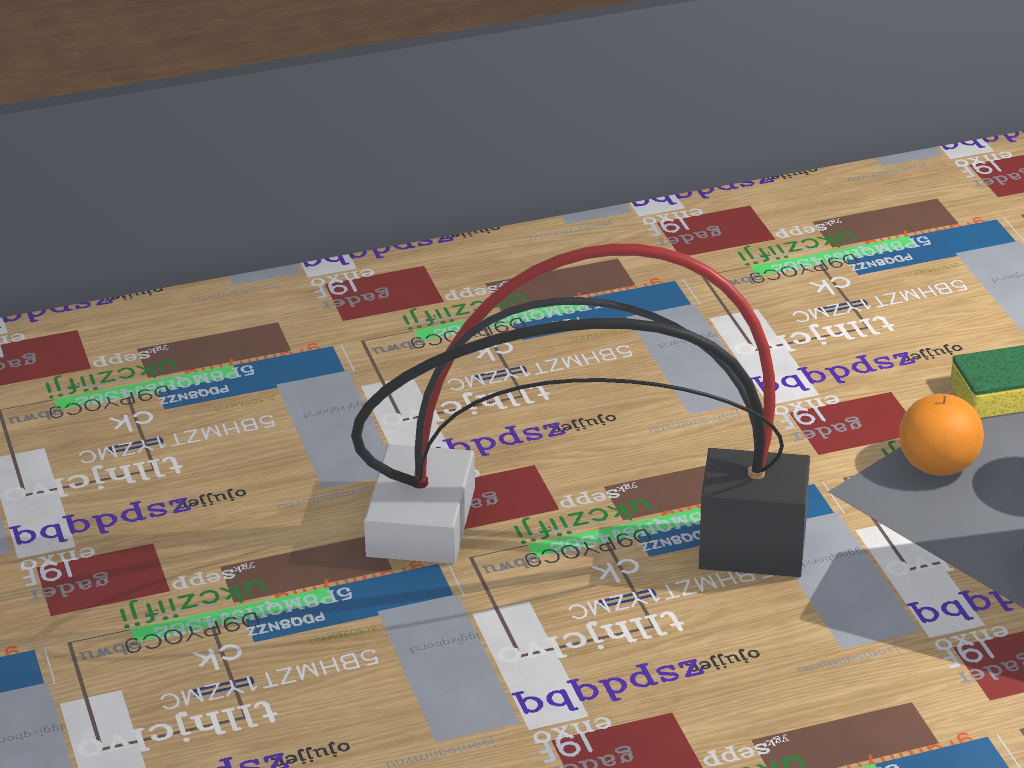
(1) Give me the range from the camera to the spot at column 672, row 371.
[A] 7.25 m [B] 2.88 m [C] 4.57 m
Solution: B
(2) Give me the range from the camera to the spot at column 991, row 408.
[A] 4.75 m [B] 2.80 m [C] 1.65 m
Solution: B
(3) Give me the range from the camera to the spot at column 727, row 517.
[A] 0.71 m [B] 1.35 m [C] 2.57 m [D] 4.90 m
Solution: C
